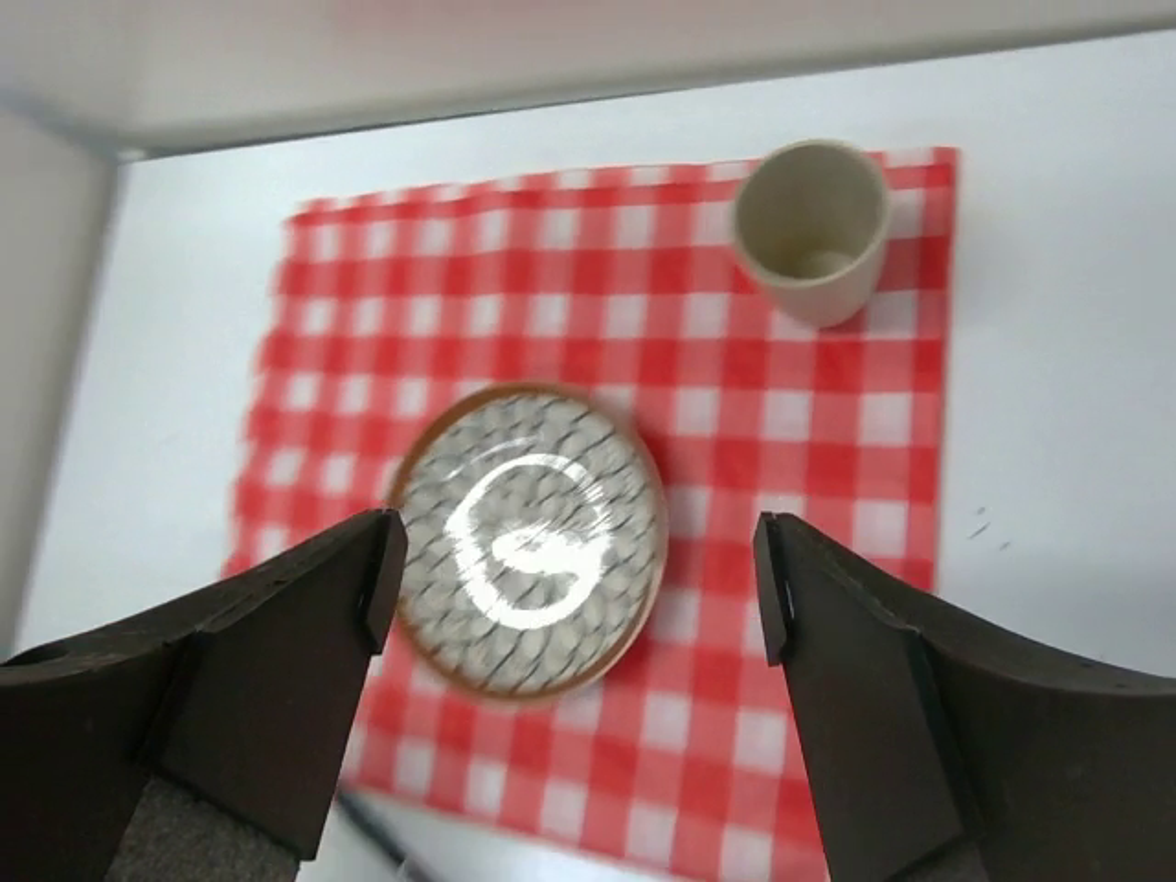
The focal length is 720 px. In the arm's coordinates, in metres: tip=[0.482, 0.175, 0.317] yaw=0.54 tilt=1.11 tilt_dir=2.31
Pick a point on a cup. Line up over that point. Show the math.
Cup: pixel (811, 219)
Spot straight below the gripper: (789, 563)
Gap right in the picture ≈ 0.029 m
Gap up in the picture ≈ 0.190 m
Picture right, in the arm's axes = (cos(yaw), sin(yaw)) = (cos(0.54), sin(0.54)) = (0.858, 0.514)
Picture up, in the arm's axes = (-sin(yaw), cos(yaw)) = (-0.514, 0.858)
Move = gap right × picture right + gap up × picture up = 0.029 × (0.858, 0.514) + 0.190 × (-0.514, 0.858) = (-0.073, 0.178) m
Goal = tip + move = (0.482, 0.175) + (-0.073, 0.178) = (0.409, 0.353) m
Distance to move = √((-0.073)² + 0.178²) = 0.192 m
Already lined up (within 0.02 m)? 0.192 ≥ 0.02, so no
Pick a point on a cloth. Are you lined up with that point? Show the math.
Cloth: pixel (594, 280)
Spot straight below the gripper: (789, 563)
Gap right in the picture ≈ -0.124 m
Gap up in the picture ≈ 0.196 m
Picture right, in the arm's axes = (cos(yaw), sin(yaw)) = (cos(0.54), sin(0.54)) = (0.858, 0.514)
Picture up, in the arm's axes = (-sin(yaw), cos(yaw)) = (-0.514, 0.858)
Move = gap right × picture right + gap up × picture up = -0.124 × (0.858, 0.514) + 0.196 × (-0.514, 0.858) = (-0.207, 0.104) m
Goal = tip + move = (0.482, 0.175) + (-0.207, 0.104) = (0.275, 0.279) m
Distance to move = √((-0.207)² + 0.104²) = 0.232 m
Lined up (within 0.02 m)? 0.232 ≥ 0.02, so no
